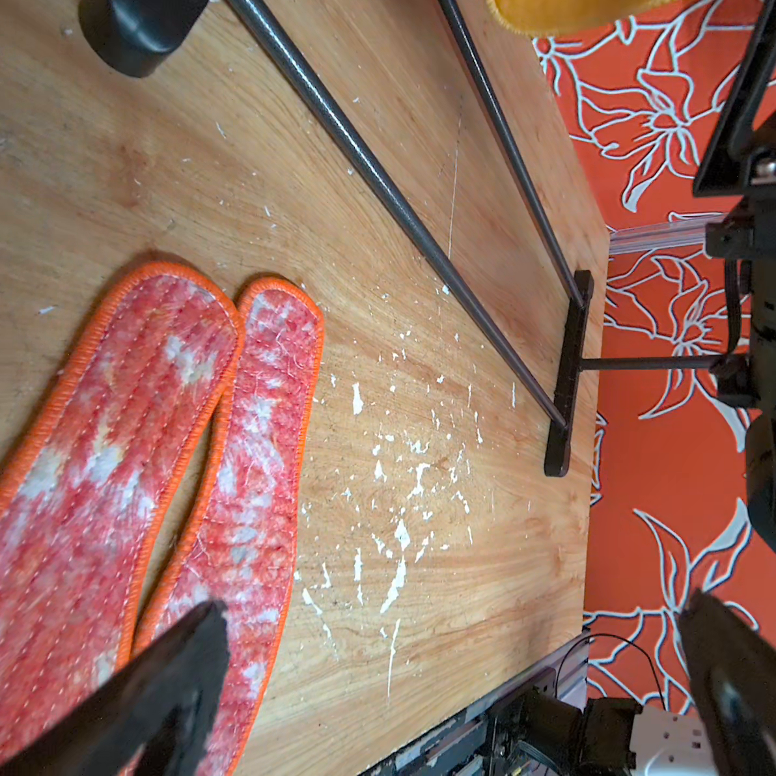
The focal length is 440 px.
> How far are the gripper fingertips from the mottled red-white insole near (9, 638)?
roughly 16.0 centimetres
